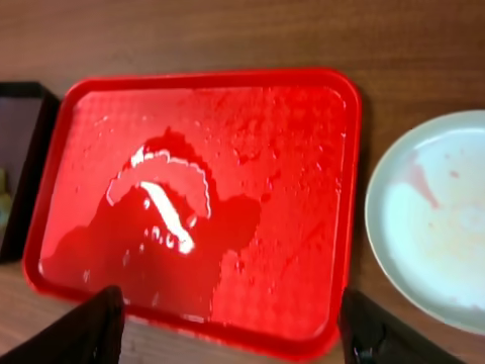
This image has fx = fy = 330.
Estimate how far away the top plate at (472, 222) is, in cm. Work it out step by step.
True size ~ 18.2 cm
Opposite edges: (461, 112), (461, 329)
Apparent size = 329 - 112 = 217 px
Depth = focal length * true size / apparent size = 330 * 18.2 / 217 = 27.7 cm
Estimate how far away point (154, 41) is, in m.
0.46
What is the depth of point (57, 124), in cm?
46.3
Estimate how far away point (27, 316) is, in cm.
42.7
